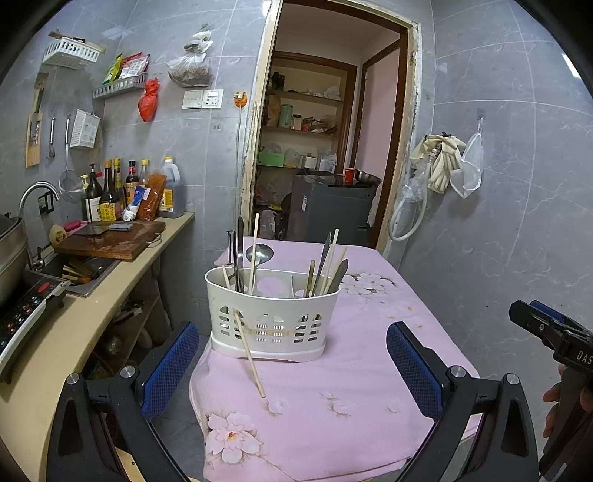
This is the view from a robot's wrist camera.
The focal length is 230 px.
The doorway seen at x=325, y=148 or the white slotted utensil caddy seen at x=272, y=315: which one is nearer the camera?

white slotted utensil caddy

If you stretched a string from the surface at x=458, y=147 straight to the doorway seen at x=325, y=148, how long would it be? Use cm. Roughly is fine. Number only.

167

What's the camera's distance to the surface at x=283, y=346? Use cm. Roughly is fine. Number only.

32

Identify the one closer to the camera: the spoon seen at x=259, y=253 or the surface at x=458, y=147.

spoon seen at x=259, y=253

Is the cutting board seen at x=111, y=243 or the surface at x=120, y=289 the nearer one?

surface at x=120, y=289

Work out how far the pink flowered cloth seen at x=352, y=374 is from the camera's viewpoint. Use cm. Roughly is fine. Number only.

32

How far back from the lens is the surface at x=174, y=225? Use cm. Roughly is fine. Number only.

77

